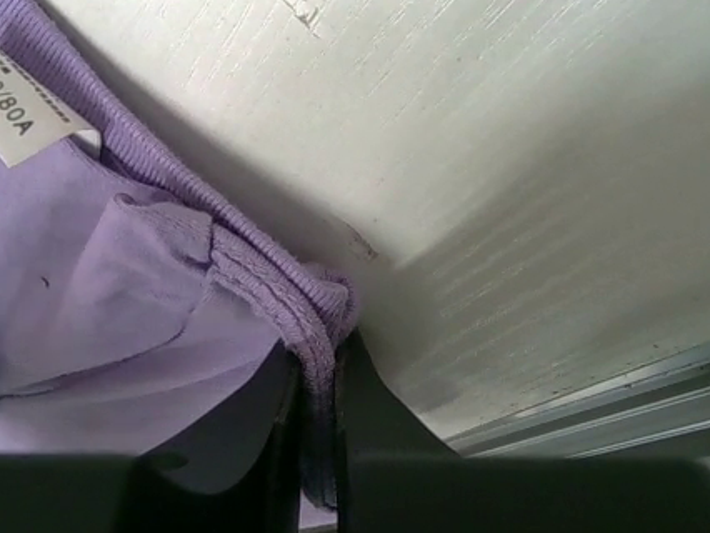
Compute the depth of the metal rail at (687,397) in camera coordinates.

13.3 centimeters

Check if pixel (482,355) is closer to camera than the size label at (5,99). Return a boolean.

False

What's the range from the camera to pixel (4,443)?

20.3 centimeters

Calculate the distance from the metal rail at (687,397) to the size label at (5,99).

13.9 centimeters

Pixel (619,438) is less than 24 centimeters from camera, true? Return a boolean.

True

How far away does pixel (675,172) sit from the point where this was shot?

10.0 centimeters

